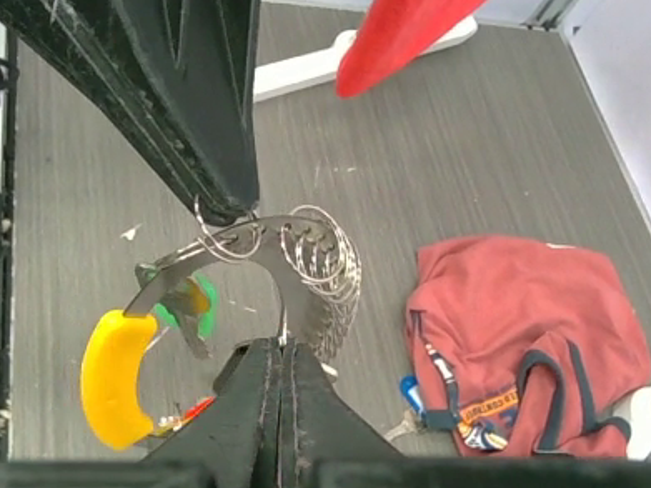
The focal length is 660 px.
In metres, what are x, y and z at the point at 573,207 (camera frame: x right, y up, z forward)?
(0.287, 0.042, 0.776)

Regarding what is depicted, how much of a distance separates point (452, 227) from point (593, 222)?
19.0 centimetres

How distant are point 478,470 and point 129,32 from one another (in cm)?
13.4

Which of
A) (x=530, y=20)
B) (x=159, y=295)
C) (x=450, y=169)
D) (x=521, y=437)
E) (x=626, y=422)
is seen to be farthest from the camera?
(x=530, y=20)

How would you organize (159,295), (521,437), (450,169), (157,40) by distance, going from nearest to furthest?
1. (157,40)
2. (159,295)
3. (521,437)
4. (450,169)

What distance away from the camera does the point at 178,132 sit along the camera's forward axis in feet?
0.501

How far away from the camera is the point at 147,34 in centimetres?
14.8

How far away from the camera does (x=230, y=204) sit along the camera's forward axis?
0.161 meters

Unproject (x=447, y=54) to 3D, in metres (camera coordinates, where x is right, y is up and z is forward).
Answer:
(0.153, 0.239, 0.846)

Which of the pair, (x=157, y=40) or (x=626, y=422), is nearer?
(x=157, y=40)

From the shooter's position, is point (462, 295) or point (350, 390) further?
point (462, 295)

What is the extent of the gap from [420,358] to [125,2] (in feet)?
1.589

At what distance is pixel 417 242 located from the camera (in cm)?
67.9

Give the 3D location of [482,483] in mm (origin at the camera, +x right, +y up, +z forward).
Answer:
(8, -12, 34)

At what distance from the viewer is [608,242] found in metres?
0.765

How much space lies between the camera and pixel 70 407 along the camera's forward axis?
49.4 centimetres

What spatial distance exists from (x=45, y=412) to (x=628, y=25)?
0.809 metres

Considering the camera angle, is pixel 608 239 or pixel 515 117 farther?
pixel 515 117

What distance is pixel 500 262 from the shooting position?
65.6 cm

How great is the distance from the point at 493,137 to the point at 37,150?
0.508 metres

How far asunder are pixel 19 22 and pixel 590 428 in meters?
0.585

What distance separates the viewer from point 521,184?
76.9 centimetres

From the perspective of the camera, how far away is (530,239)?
0.730 meters
